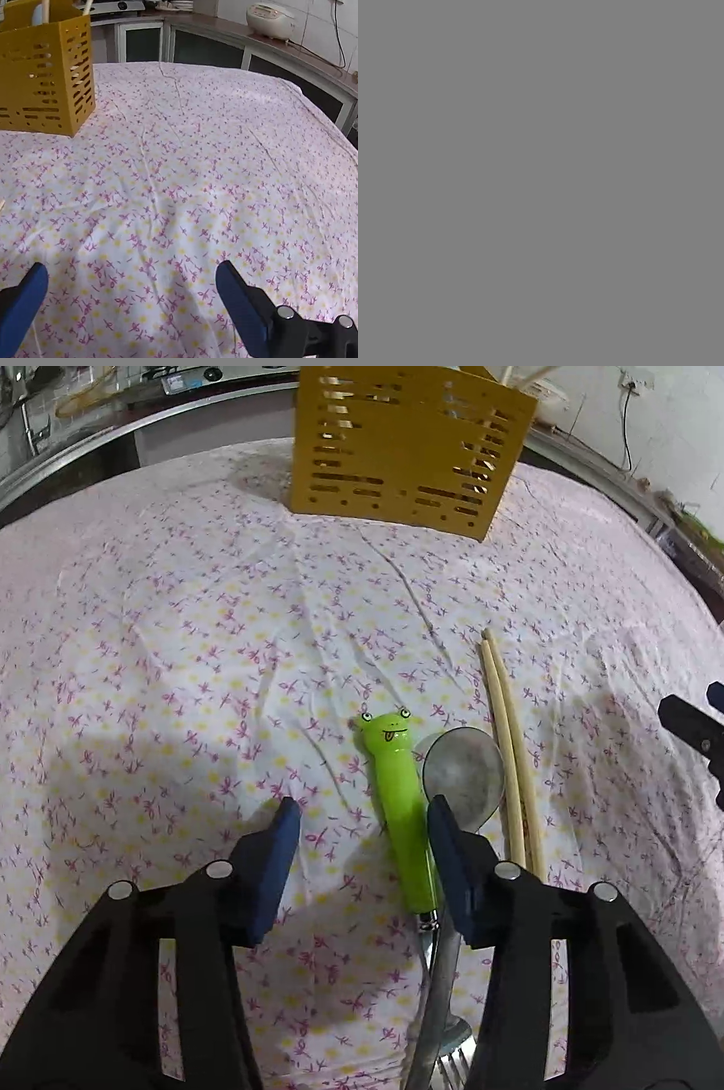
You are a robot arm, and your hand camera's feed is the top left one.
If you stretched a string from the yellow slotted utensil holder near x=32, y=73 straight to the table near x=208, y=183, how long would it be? The real-world distance between the yellow slotted utensil holder near x=32, y=73 and the table near x=208, y=183 is approximately 20.7cm.
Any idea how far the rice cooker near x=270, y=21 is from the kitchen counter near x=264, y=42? distance from the rice cooker near x=270, y=21 to the kitchen counter near x=264, y=42 is roughly 22.8cm
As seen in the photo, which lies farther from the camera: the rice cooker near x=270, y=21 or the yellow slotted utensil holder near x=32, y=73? Comparing the rice cooker near x=270, y=21 with the yellow slotted utensil holder near x=32, y=73, the object at greater depth is the rice cooker.
